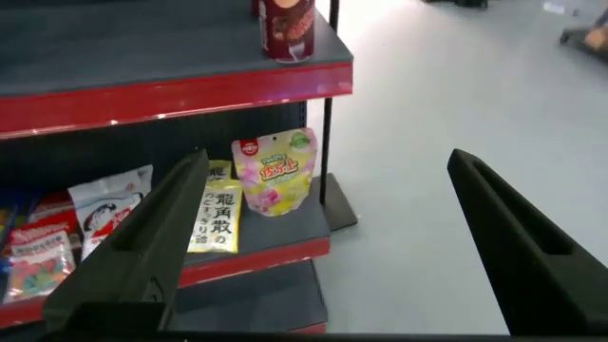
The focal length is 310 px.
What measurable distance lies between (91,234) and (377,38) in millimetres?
2330

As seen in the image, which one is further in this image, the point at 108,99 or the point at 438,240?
the point at 438,240

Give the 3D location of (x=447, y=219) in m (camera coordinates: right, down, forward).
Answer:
(0.616, 0.205, 1.346)

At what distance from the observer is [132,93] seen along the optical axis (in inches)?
13.40

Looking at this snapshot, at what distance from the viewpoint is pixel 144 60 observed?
0.376 meters

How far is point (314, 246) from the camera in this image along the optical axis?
700mm

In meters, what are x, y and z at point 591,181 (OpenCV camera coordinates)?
(1.427, 0.046, 1.562)

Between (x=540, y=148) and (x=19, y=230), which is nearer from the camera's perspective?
(x=19, y=230)

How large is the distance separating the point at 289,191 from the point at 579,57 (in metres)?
2.847

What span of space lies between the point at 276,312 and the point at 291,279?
111 mm

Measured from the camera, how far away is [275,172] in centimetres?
65.4

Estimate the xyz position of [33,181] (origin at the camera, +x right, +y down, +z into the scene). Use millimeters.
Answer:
(-657, 23, 756)

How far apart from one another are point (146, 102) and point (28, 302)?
1.771ft

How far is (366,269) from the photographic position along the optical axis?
1.175 meters

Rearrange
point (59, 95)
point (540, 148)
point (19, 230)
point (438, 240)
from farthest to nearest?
1. point (540, 148)
2. point (438, 240)
3. point (19, 230)
4. point (59, 95)

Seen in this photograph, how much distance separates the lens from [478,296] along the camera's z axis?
1132 mm

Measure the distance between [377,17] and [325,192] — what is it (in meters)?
2.022

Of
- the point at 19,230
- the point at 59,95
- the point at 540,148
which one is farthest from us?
the point at 540,148

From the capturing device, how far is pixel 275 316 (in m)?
0.977

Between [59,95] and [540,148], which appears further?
[540,148]

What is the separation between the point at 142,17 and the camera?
1.599ft

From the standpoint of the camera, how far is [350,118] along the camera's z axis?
1.771m

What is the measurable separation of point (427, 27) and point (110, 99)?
9.191 ft
